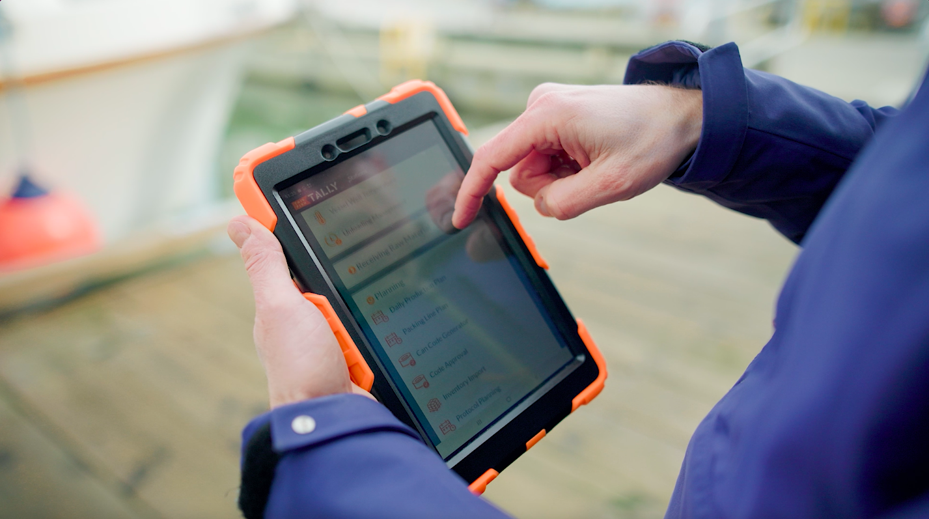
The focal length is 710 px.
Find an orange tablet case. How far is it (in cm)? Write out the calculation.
Pixel: (325, 305)
Edges: (286, 139), (559, 420)
Span in the image = sqrt((559 - 286)^2 + (420 - 139)^2) = 392 px
True span ≈ 21.3 cm
Depth = focal length * true span / span in the image = 710 * 21.3 / 392 = 38.6 cm
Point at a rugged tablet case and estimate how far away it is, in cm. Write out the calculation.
Pixel: (342, 322)
Edges: (306, 133), (545, 431)
Span in the image = sqrt((545 - 306)^2 + (431 - 133)^2) = 382 px
True span ≈ 22.4 cm
Depth = focal length * true span / span in the image = 710 * 22.4 / 382 = 41.6 cm
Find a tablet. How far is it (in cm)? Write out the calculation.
Pixel: (424, 280)
Edges: (315, 127), (538, 439)
Span in the image = sqrt((538 - 315)^2 + (439 - 127)^2) = 384 px
True span ≈ 22.8 cm
Depth = focal length * true span / span in the image = 710 * 22.8 / 384 = 42.2 cm
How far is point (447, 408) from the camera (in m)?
0.404
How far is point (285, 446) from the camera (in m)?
0.286
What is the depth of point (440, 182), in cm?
44.3
